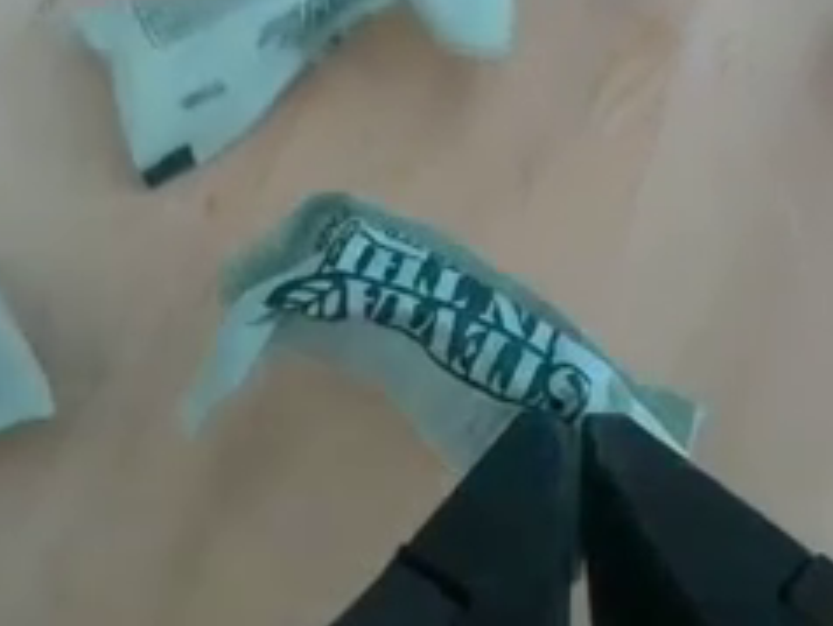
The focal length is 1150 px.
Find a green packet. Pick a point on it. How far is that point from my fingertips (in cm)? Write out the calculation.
Where the fingertips would meet: at (600, 473), depth ~ 10.9 cm
Green packet: at (351, 288), depth ~ 11.9 cm
Forward = object depth - fingertip depth = 11.9 - 10.9 = 1.0 cm
Right of the fingertips ~ -2.5 cm
Down from the fingertips ~ -1.7 cm
Distance = sqrt(forward**2 + right**2 + down**2) = sqrt(1.0**2 + (-2.5)**2 + (-1.7)**2) = 3.2 cm
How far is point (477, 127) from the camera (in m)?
0.146
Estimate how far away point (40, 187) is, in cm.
13.4
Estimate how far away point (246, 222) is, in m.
0.137
